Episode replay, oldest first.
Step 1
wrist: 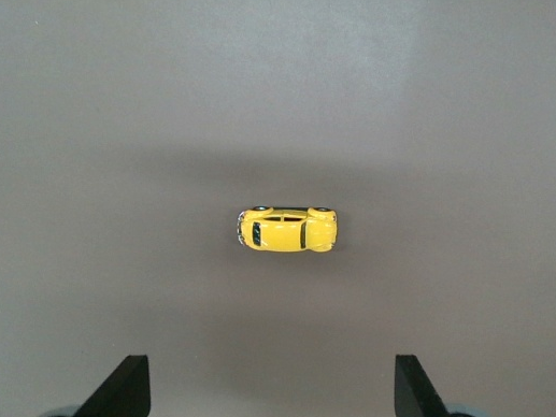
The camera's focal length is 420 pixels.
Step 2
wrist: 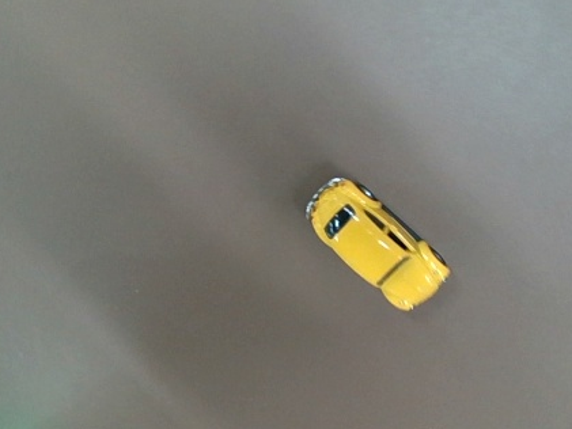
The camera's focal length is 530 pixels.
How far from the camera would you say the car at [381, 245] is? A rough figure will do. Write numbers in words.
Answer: Thirty-five centimetres.
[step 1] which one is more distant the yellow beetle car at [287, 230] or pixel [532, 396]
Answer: Pixel [532, 396].
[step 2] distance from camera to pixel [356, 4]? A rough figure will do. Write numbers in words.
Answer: Thirty-five centimetres.
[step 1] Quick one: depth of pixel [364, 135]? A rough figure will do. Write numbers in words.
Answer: Forty-five centimetres.
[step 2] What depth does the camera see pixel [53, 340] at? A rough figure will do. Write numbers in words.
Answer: Forty-eight centimetres.
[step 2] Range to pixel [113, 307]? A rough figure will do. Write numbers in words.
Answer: Forty-five centimetres.
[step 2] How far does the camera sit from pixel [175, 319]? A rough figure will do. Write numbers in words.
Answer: Forty-four centimetres.
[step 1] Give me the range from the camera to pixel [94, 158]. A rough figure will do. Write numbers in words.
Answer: Forty-seven centimetres.
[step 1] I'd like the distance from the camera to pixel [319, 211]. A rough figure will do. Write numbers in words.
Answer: Forty-five centimetres.
